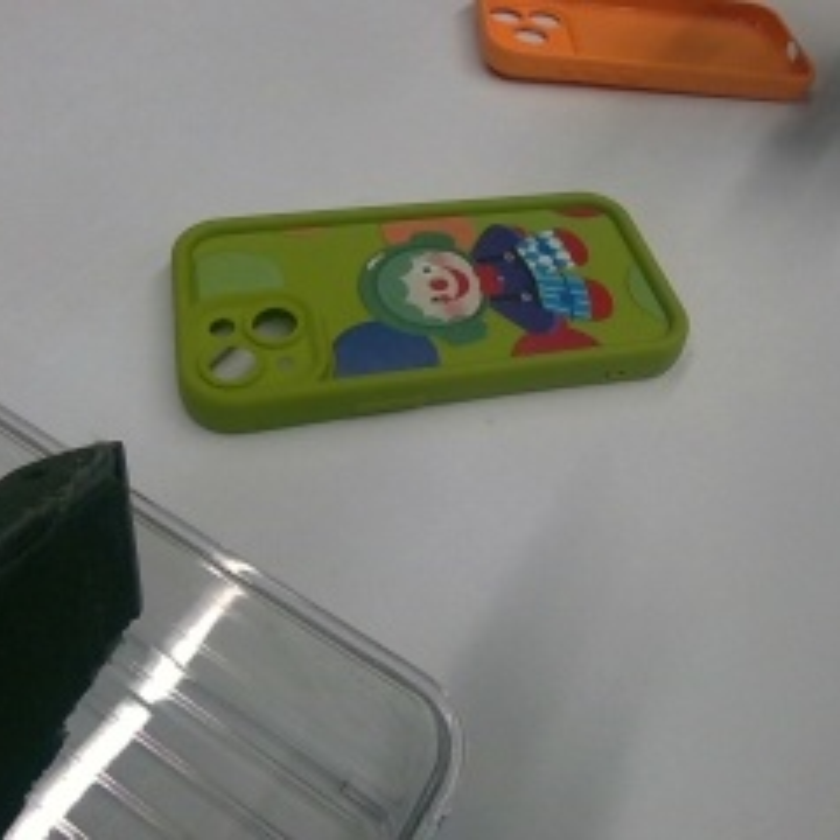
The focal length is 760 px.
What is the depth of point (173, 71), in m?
0.311
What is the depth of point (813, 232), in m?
0.284
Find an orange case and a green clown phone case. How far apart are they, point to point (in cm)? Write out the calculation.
Orange case: pixel (712, 47), depth ≈ 35.7 cm
Green clown phone case: pixel (369, 309), depth ≈ 22.2 cm
Gap in the image plane ≈ 20.9 cm
Depth gap = 35.7 - 22.2 = 13.5 cm
Straight-line distance = sqrt(gap in the image plane^2 + depth gap^2) = sqrt(20.9^2 + 13.5^2) = 24.9 cm
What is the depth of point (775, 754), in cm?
16.7
